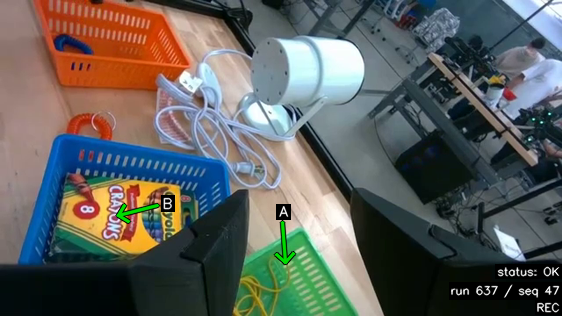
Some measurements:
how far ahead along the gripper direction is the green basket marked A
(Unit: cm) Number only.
17.5

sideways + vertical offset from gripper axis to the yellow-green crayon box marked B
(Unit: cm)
left: 14.8 / down: 7.6

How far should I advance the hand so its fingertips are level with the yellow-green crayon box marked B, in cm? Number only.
11.4

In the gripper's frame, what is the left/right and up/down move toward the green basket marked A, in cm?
left: 0.5 / down: 17.9

